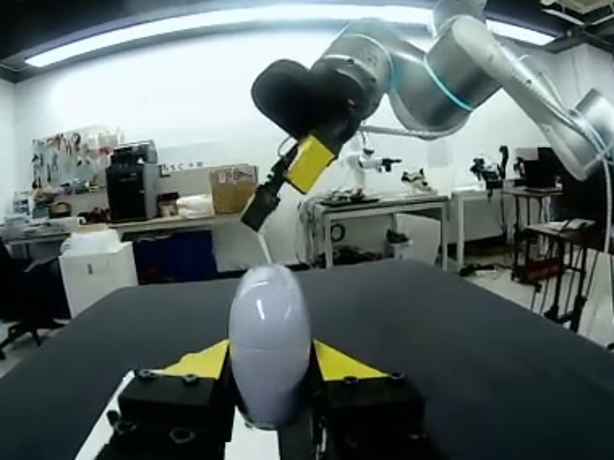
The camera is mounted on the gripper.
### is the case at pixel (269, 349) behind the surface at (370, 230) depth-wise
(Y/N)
N

